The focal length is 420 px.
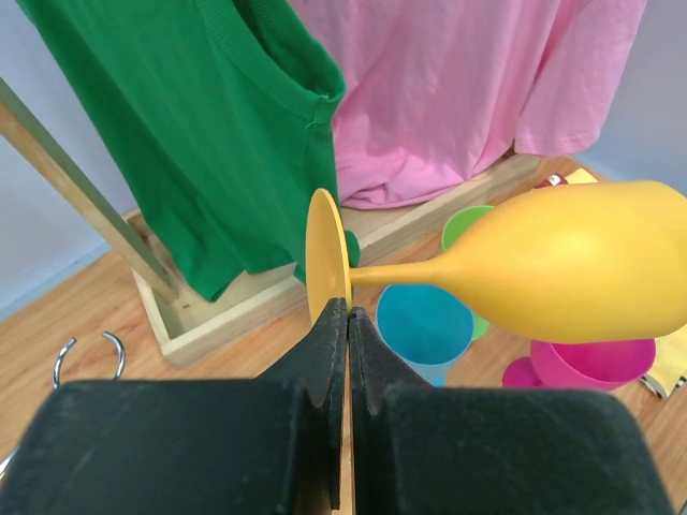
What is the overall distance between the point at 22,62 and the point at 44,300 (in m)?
0.31

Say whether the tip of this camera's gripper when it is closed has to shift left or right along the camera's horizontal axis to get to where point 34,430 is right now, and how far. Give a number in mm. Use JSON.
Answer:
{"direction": "left", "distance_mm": 24}

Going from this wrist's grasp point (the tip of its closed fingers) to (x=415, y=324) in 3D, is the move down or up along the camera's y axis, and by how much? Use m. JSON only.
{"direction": "down", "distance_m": 0.042}

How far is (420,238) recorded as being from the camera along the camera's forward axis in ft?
1.94

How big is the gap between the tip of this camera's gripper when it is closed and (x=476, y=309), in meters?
0.07

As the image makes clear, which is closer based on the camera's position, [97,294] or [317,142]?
[317,142]

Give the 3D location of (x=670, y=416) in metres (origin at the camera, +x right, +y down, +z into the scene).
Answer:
(0.347, 0.169, 0.449)

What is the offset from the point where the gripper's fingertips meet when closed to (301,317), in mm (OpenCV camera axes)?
(-62, 53, 392)

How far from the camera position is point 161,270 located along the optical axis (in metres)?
0.53

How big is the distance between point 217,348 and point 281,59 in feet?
1.18

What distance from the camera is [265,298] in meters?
0.50

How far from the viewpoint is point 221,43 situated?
0.836 feet

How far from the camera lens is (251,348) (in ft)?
1.72

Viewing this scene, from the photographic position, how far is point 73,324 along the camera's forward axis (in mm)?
558

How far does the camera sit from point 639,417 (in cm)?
45.0

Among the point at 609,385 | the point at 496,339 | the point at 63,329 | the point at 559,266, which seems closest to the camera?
the point at 559,266

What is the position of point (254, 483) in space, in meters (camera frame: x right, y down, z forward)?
(-0.007, 0.016, 0.031)

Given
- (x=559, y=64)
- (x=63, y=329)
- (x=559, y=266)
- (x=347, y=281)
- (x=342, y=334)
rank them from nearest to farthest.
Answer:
(x=342, y=334) < (x=347, y=281) < (x=559, y=266) < (x=559, y=64) < (x=63, y=329)

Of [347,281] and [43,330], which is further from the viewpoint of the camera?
[43,330]

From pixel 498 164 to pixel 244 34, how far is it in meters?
0.43

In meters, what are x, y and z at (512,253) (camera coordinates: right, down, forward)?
(0.068, -0.003, 0.175)

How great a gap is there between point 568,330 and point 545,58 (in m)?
0.38

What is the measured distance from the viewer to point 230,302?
0.55m

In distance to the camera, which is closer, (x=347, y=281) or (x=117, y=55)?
(x=347, y=281)

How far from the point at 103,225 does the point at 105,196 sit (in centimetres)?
21.8

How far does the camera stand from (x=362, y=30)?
496 millimetres

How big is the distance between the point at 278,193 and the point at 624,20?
0.34 m
